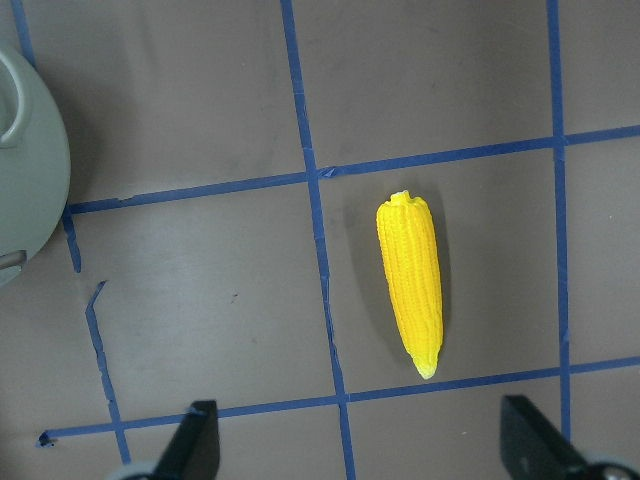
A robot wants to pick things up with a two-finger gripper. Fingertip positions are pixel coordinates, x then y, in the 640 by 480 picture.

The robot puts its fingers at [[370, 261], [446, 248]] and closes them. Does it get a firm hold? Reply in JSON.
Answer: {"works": true}

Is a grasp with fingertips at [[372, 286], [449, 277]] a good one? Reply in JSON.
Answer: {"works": true}

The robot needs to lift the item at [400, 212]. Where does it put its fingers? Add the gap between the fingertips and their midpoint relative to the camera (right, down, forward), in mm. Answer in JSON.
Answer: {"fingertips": [[377, 291], [447, 277]], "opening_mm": 70, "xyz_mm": [89, 42, 456]}

